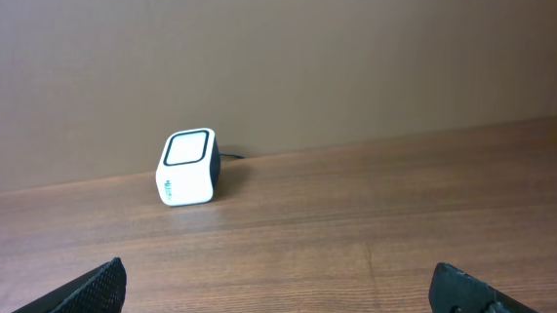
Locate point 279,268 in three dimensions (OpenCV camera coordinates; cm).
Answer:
(0.1, 12.6, 35.3)

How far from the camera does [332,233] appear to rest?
393mm

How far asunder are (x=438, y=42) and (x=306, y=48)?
0.226m

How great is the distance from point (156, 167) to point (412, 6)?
566 millimetres

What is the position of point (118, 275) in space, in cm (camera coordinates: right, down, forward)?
(-4.7, 3.5, 9.1)

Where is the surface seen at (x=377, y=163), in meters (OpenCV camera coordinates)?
(0.168, 0.012, 0.539)

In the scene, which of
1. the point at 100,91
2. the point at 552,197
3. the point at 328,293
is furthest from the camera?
the point at 100,91

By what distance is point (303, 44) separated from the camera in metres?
0.550

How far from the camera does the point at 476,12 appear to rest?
1.711 feet

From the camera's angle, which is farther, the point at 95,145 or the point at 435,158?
the point at 95,145

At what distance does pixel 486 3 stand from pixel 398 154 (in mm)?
280

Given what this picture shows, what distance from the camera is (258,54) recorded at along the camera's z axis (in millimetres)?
559

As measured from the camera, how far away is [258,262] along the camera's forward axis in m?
0.367

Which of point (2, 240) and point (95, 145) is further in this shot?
point (95, 145)

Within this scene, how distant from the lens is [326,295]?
310 mm

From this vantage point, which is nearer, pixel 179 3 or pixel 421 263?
pixel 421 263

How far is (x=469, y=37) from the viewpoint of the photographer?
0.540m

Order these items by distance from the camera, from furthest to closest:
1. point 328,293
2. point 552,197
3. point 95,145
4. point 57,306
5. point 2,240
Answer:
point 95,145 → point 2,240 → point 552,197 → point 328,293 → point 57,306

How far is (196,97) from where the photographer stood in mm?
598

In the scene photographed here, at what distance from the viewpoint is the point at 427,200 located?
423 millimetres

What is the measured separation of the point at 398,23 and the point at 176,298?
526 millimetres

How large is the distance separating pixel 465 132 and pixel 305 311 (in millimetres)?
481

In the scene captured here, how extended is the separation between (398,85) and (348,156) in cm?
15.9
